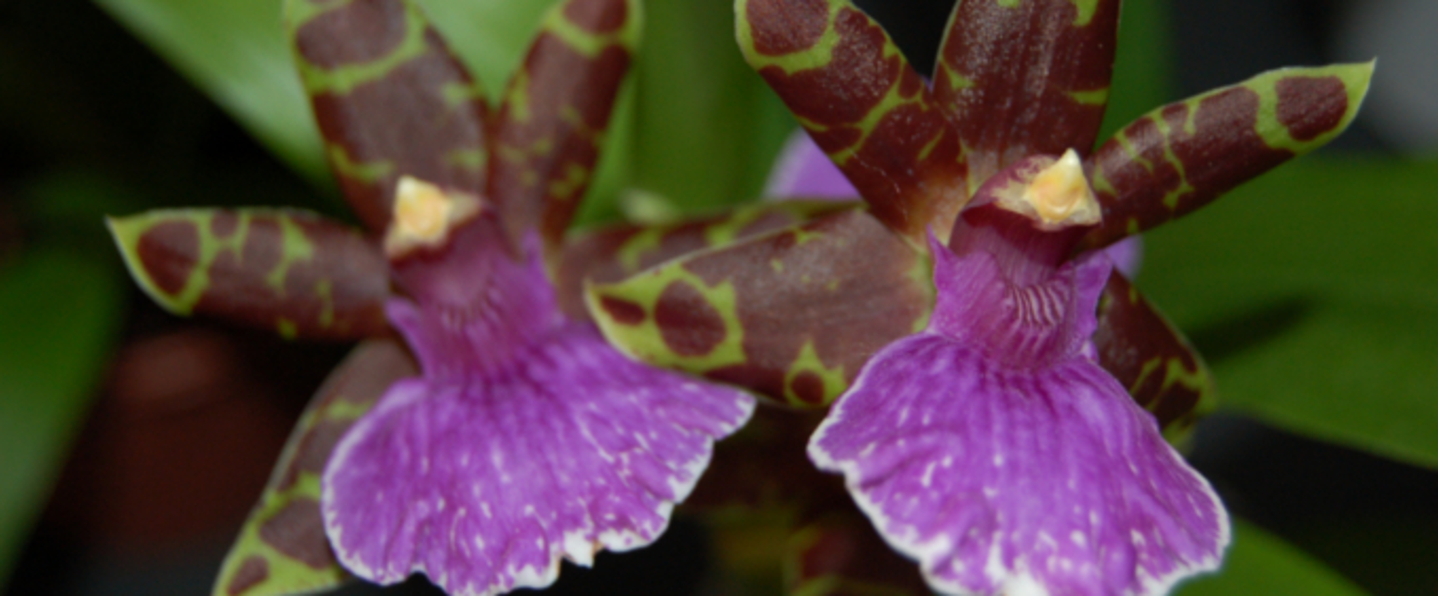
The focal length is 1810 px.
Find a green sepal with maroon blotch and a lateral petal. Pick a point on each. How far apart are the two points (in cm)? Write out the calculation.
Green sepal with maroon blotch: at (777, 307), depth ≈ 14.1 cm
Lateral petal: at (259, 269), depth ≈ 15.7 cm
Gap in the image plane ≈ 4.5 cm
Depth gap = 15.7 − 14.1 = 1.6 cm
Distance = √(gap in the image plane² + depth gap²) = √(4.5² + 1.6²) = 4.8 cm
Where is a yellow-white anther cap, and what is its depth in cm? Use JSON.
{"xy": [1058, 195], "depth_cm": 13.4}
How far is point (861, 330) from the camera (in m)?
0.141
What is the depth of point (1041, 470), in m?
0.127
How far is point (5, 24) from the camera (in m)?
0.221
